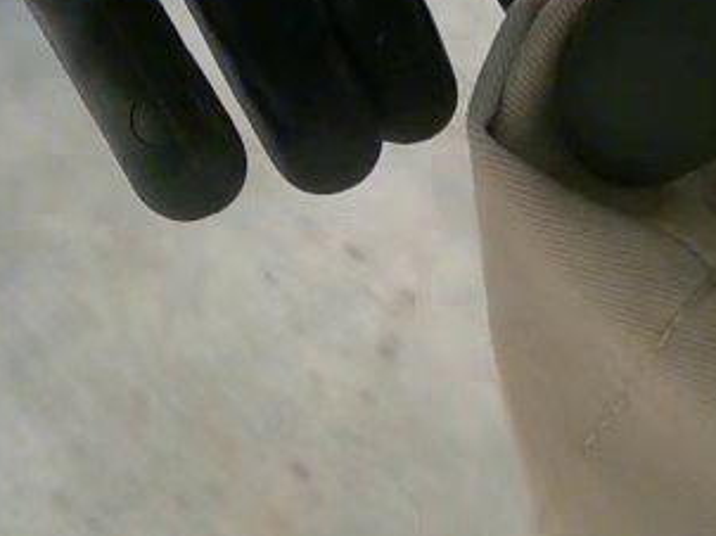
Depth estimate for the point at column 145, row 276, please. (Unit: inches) 31.1 inches
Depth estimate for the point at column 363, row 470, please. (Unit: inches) 25.8 inches
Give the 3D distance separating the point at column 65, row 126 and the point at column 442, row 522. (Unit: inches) 20.4 inches
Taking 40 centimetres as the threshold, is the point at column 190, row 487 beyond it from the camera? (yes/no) yes
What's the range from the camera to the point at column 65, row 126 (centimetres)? 88.7 centimetres
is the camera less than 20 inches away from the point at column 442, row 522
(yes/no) no
